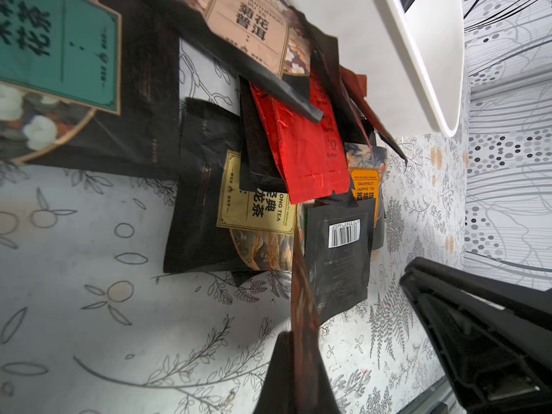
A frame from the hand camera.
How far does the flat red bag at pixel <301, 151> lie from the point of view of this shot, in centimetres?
11.7 centimetres.
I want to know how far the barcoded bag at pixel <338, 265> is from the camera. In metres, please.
0.179 metres.
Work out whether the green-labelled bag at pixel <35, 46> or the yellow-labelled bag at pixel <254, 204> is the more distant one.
The yellow-labelled bag.
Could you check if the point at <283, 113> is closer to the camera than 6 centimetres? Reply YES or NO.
NO.
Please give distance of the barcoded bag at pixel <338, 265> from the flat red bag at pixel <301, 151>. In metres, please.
0.100 metres.
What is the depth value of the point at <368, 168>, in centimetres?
19.2 centimetres.
